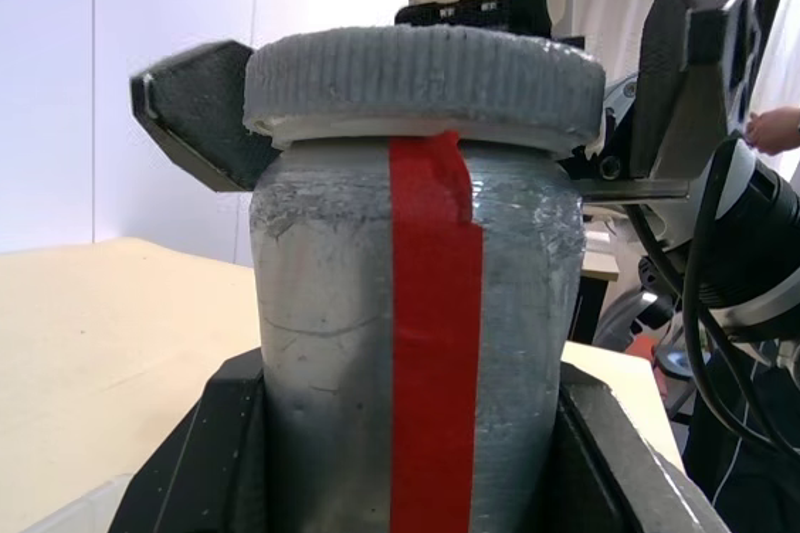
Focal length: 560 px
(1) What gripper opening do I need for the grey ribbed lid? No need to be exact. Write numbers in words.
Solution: eleven millimetres
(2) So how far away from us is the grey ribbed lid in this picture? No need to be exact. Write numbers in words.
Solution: sixty millimetres
